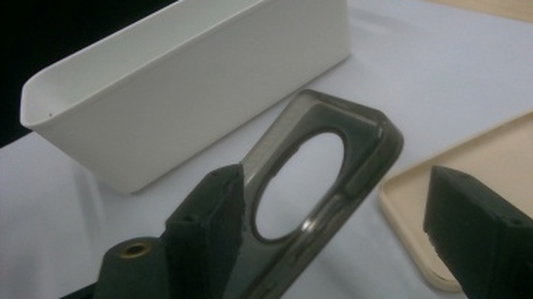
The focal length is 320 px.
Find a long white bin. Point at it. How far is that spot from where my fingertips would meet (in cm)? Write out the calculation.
Where the fingertips would meet: pixel (331, 182), depth ≈ 11.2 cm
Long white bin: pixel (143, 97), depth ≈ 23.3 cm
Ahead = object depth − fingertip depth = 23.3 − 11.2 = 12.1 cm
Right of the fingertips ≈ -12.8 cm
Down from the fingertips ≈ -5.5 cm
Distance = √(ahead² + right² + down²) = √(12.1² + (-12.8)² + (-5.5)²) = 18.5 cm
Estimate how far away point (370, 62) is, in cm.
31.9
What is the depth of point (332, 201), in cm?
11.2
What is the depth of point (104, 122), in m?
0.227
